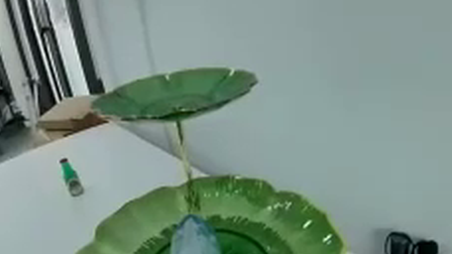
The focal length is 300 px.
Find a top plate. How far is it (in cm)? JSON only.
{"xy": [181, 94], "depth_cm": 35.3}
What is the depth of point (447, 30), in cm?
35.3
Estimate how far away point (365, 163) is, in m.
0.54
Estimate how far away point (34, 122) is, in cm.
410.4
